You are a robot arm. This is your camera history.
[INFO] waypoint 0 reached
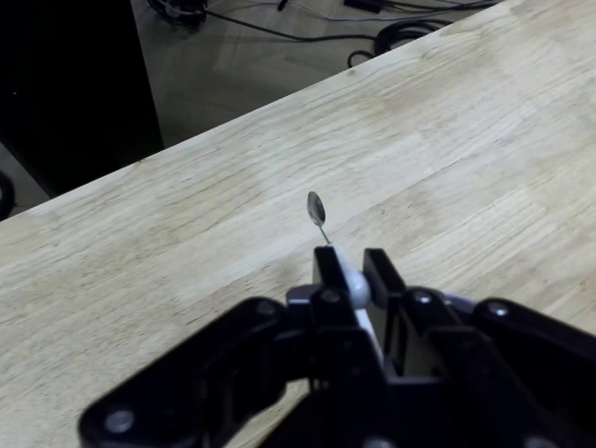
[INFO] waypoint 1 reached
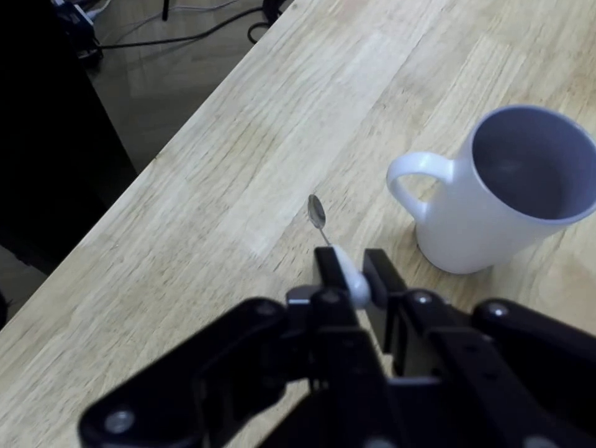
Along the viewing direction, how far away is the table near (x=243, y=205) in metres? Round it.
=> The depth is 0.40 m.
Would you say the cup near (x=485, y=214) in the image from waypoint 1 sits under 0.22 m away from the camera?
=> No
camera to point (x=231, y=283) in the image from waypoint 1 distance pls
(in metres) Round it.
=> Maybe 0.37 m.
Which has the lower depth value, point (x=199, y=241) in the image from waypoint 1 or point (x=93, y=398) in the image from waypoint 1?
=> Going with point (x=93, y=398) in the image from waypoint 1.
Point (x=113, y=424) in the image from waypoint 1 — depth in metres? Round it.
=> 0.08 m or so.
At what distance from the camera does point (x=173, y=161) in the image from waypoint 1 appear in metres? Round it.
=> Estimated at 0.41 m.
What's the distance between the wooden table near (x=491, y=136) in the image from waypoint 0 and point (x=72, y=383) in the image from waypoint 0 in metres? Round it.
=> 0.44 m or so.
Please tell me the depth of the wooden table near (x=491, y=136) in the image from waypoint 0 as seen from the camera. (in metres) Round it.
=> I'd say 0.47 m.
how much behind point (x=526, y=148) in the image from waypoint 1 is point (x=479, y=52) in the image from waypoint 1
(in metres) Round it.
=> Point (x=479, y=52) in the image from waypoint 1 sits 0.18 m further back.
